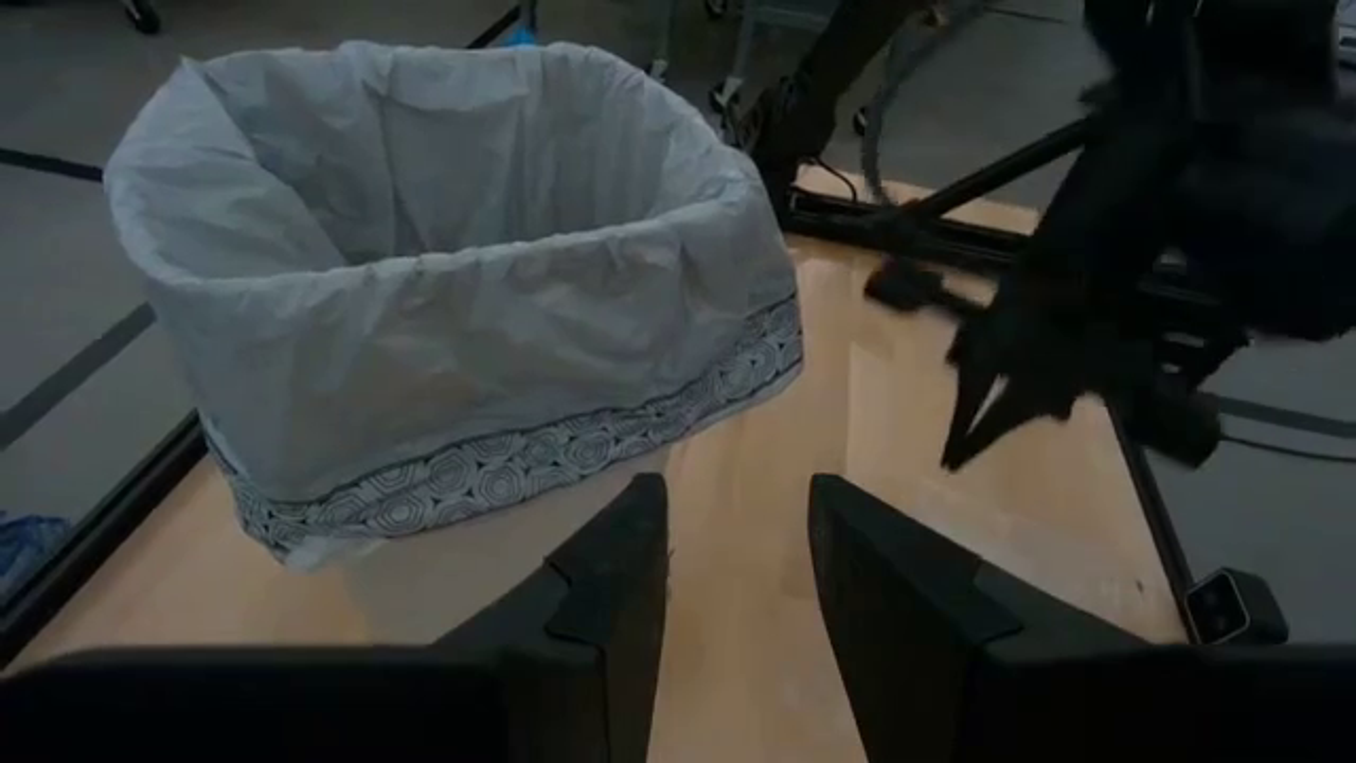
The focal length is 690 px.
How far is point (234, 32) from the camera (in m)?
2.76
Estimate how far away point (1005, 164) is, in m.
0.71
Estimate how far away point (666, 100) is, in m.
0.33
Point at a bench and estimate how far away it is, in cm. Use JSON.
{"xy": [931, 488], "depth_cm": 55.2}
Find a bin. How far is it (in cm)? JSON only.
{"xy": [471, 361], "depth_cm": 24.1}
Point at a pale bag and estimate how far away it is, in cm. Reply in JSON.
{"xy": [424, 318], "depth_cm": 22.3}
